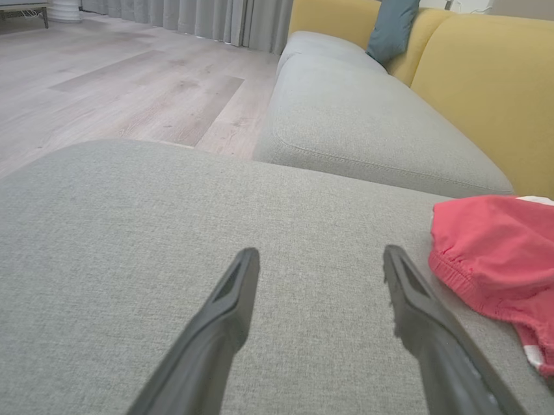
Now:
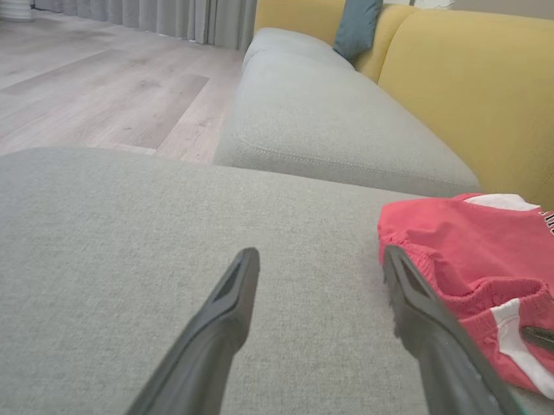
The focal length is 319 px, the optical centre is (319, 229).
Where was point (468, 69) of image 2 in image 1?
[505, 74]
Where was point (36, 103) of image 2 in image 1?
[84, 100]
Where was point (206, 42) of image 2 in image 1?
[241, 45]
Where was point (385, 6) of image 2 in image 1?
[421, 10]
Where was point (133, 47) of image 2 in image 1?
[173, 49]
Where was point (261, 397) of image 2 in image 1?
[314, 368]
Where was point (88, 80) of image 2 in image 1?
[132, 79]
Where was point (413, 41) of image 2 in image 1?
[448, 46]
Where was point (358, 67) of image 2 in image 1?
[391, 71]
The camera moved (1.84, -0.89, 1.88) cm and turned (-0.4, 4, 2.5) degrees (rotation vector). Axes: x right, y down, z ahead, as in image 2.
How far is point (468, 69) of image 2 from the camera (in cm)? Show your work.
In image 1: (505, 74)
Lens distortion: small
Without the rotation = (505, 74) rotated by (0.4, -4, -2.5) degrees = (470, 70)
Parallax in x = 470 - 468 = 2 px, too small to triangulate
Depth by eye ~ 85.6 cm
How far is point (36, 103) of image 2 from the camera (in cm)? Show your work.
In image 1: (84, 100)
Lens distortion: too large to triangulate
Depth by eye ~ 121.3 cm
